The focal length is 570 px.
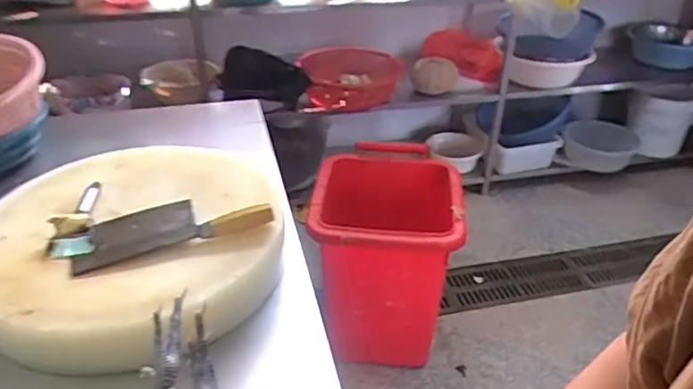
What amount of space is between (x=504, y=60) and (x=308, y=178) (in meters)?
0.867

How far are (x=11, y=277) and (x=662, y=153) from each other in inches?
94.93

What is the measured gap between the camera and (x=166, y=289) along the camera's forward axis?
2.315 feet

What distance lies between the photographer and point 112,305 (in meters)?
0.688

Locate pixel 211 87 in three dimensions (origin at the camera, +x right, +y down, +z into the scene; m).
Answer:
(-0.489, -0.386, 2.066)

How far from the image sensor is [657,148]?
7.693 feet

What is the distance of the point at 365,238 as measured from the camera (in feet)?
4.493

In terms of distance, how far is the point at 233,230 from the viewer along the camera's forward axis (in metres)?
0.764

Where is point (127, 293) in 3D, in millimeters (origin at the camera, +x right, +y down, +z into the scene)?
(-272, 122, 708)

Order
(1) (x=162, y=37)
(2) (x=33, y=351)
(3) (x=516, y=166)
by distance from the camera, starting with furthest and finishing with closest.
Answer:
(1) (x=162, y=37) → (3) (x=516, y=166) → (2) (x=33, y=351)

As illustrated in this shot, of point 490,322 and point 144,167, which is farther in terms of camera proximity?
point 490,322

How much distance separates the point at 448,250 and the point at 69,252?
0.841 metres

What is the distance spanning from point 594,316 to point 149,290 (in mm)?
1541

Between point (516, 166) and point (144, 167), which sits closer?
point (144, 167)

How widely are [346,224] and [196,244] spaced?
25.80 inches

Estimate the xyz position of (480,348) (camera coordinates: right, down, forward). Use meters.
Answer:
(0.408, 0.468, 1.736)

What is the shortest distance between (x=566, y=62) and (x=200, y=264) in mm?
1666

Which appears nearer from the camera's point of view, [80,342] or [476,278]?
[80,342]

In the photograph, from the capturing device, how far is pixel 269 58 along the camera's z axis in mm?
2044

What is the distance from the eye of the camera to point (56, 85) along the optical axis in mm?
2111

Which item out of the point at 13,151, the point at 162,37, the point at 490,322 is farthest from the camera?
the point at 162,37

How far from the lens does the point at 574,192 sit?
2255 mm

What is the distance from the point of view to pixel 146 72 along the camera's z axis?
2220mm
